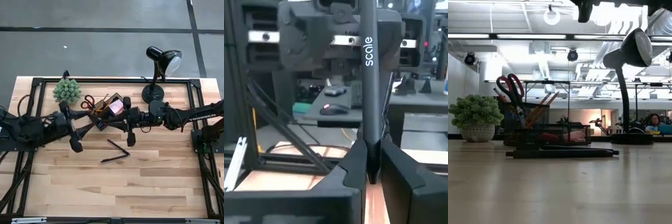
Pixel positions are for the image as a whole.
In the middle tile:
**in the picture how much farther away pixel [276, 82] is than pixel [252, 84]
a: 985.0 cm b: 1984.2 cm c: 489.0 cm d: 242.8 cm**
d

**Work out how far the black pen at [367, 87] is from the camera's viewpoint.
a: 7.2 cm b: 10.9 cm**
b

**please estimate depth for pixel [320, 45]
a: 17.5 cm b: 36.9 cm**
a

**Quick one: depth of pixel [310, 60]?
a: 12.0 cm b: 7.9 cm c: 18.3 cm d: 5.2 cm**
c

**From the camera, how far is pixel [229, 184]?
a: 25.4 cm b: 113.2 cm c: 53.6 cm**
c

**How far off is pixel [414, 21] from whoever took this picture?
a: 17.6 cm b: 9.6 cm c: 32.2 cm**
a

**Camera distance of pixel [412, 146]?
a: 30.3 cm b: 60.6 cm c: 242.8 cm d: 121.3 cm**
c

